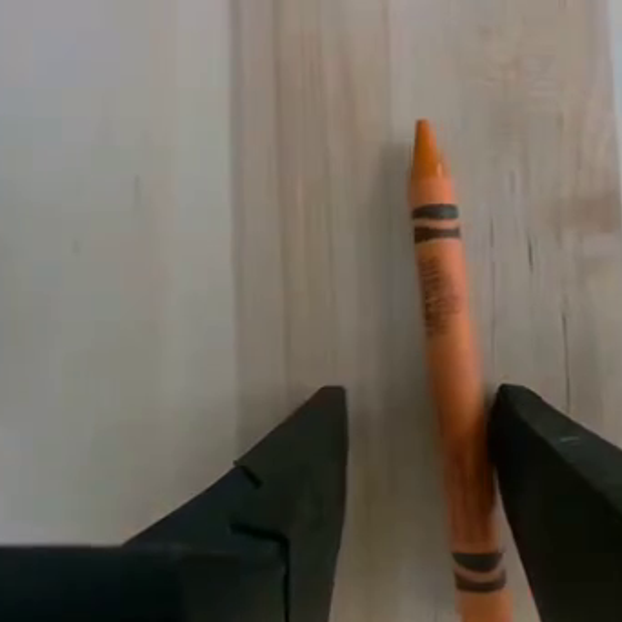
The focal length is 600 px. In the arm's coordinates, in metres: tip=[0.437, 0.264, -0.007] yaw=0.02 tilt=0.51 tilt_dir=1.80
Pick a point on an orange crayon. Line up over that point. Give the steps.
Orange crayon: pixel (448, 364)
Going straight down, the gripper lands at: (436, 425)
Offset right in the picture ~ 0.002 m
Offset up in the picture ~ 0.010 m
Picture right, in the arm's axes = (cos(yaw), sin(yaw)) = (cos(0.02), sin(0.02)) = (1.000, 0.020)
Picture up, in the arm's axes = (-sin(yaw), cos(yaw)) = (-0.020, 1.000)
Move = offset right * picture right + offset up * picture up = 0.002 * (1.000, 0.020) + 0.010 * (-0.020, 1.000) = (0.002, 0.010) m
Goal = tip + move = (0.437, 0.264) + (0.002, 0.010) = (0.439, 0.274) m
Distance to move = sqrt(0.002**2 + 0.010**2) = 0.010 m
Lined up before the move (within 0.02 m)? 0.010 < 0.02, so yes
